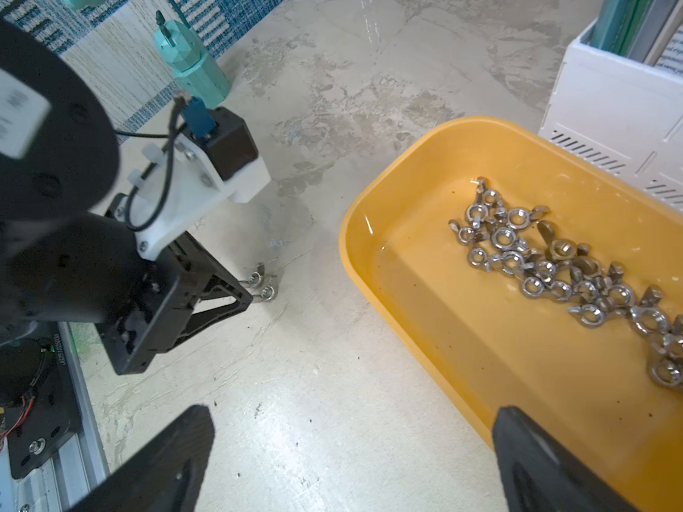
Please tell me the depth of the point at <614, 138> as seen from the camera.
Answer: 22.5 cm
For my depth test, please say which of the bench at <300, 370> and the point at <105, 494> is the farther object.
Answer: the bench at <300, 370>
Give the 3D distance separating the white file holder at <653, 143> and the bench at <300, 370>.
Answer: 31.5 cm
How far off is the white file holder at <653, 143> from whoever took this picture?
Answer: 20.5 cm
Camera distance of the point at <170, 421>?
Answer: 29.2 cm
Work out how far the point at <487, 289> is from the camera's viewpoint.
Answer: 24.9 cm
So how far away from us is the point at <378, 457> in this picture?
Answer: 22.8 cm
